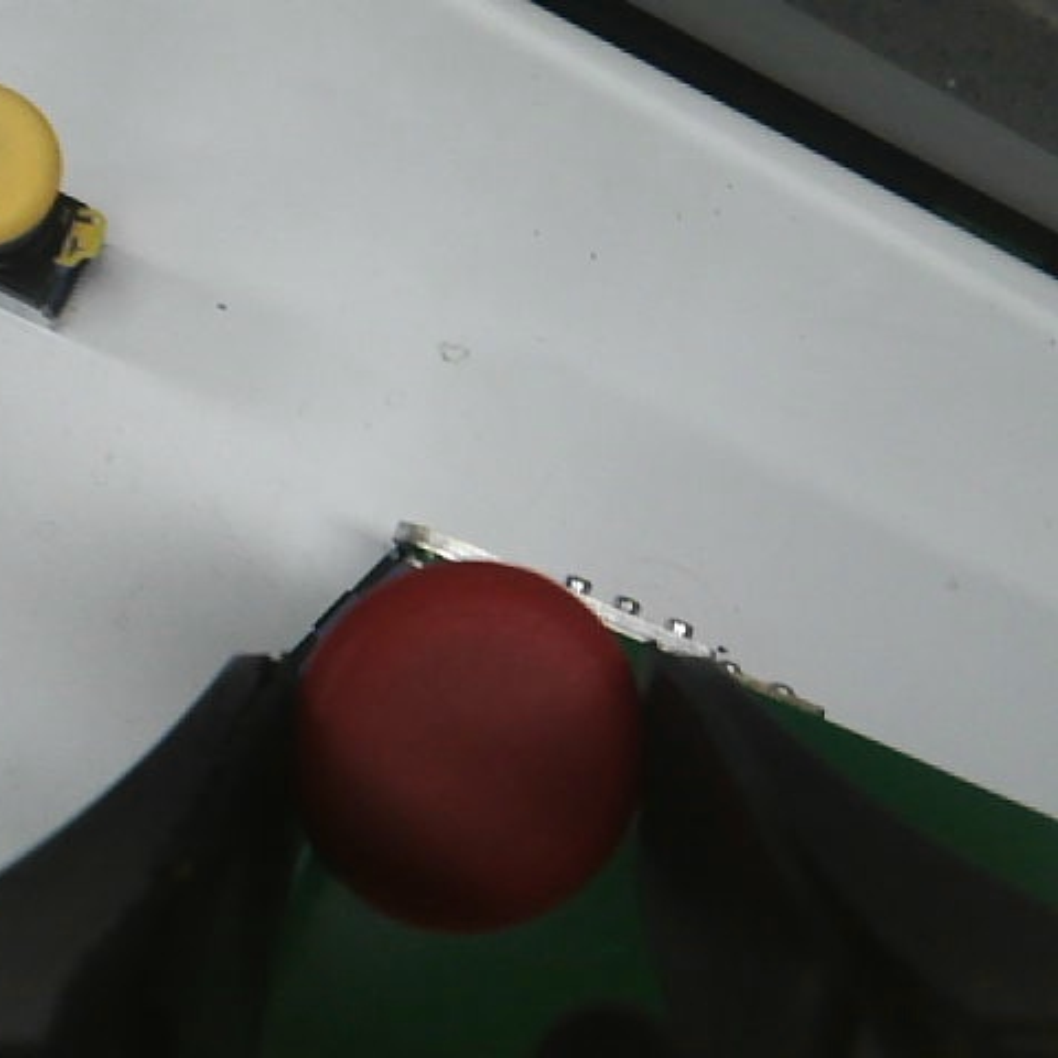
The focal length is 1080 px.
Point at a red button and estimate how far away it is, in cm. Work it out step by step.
Location: (470, 739)
Opposite edges: (467, 563), (467, 931)
Apparent span = 931 - 563 = 368 px
Physical span: about 3.8 cm
Depth = focal length * physical span / apparent span = 1080 * 3.8 / 368 = 11.2 cm
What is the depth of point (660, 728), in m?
0.12
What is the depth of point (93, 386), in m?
0.31
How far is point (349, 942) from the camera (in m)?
0.24
